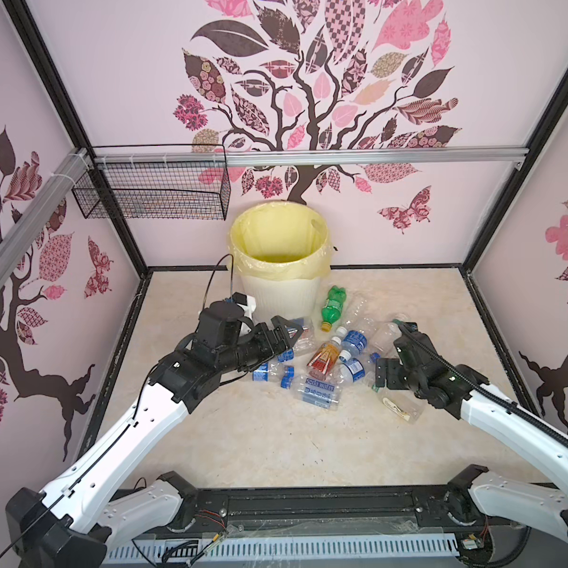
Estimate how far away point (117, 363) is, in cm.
104.4
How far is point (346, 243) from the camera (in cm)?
128.2
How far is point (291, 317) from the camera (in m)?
1.027
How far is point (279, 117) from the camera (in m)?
0.884
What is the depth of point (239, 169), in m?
0.994
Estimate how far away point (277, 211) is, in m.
1.002
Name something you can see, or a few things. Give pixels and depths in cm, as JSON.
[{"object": "black wire mesh basket", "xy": [91, 208], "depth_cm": 90.0}, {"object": "soda water labelled bottle", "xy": [319, 393], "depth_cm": 87.4}, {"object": "clear unlabelled crumpled bottle", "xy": [358, 312], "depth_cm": 105.2}]
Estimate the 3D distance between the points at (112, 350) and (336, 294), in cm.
72.4
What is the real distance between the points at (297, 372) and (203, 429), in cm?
28.9
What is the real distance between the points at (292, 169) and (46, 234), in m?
0.646
